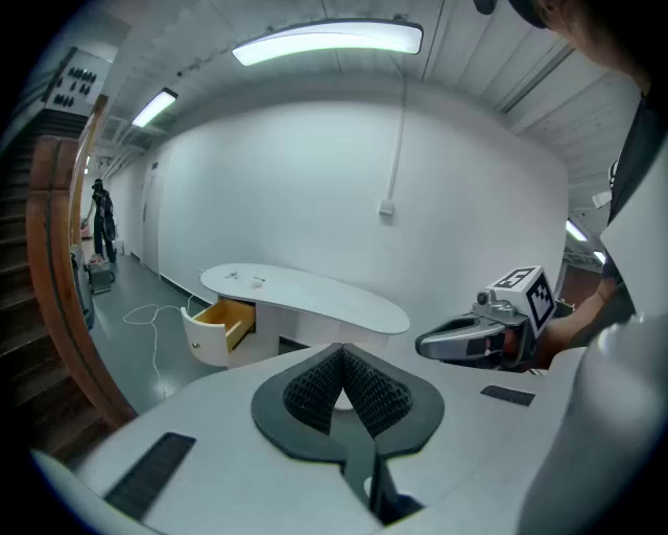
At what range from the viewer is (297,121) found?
39.73 inches

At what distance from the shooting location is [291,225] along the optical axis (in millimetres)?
1165

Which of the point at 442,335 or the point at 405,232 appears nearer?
the point at 442,335

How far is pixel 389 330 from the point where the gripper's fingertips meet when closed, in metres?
0.61

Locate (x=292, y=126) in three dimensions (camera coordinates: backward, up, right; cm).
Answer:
(-102.5, 115.4, -37.3)

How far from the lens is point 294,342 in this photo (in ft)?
4.37

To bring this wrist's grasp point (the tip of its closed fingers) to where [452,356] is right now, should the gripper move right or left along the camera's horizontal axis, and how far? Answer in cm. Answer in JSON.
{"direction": "right", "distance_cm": 11.9}

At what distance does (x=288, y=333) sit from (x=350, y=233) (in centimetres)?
102.5

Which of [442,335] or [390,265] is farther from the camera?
[390,265]

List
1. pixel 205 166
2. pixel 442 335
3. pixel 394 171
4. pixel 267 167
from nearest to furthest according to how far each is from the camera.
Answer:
1. pixel 442 335
2. pixel 394 171
3. pixel 267 167
4. pixel 205 166

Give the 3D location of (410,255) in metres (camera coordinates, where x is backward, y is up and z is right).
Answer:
(-1.047, 0.078, 0.509)

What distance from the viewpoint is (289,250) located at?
120.3cm

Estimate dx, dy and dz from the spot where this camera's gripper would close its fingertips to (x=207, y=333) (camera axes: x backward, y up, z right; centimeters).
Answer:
(-37.3, -20.8, -51.6)

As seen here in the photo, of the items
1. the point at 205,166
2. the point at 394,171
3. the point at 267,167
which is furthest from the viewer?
the point at 205,166

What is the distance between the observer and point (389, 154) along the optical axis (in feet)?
3.12

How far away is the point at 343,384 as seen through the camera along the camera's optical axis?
0.10 metres

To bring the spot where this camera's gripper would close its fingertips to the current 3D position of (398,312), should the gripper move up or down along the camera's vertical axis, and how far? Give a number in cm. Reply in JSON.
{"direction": "down", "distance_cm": 20.3}

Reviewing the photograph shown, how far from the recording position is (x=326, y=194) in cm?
108.1

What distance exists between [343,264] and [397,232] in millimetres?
441

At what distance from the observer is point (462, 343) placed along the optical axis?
0.14m

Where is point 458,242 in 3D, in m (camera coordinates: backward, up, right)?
(-0.965, 0.170, 0.864)

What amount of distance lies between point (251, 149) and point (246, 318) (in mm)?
1404

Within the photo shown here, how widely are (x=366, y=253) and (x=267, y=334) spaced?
2.744 feet

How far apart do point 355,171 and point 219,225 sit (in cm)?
132.3

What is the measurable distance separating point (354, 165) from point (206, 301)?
2.05 metres

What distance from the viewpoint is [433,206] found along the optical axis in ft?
3.15

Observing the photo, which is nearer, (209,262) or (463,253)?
(463,253)
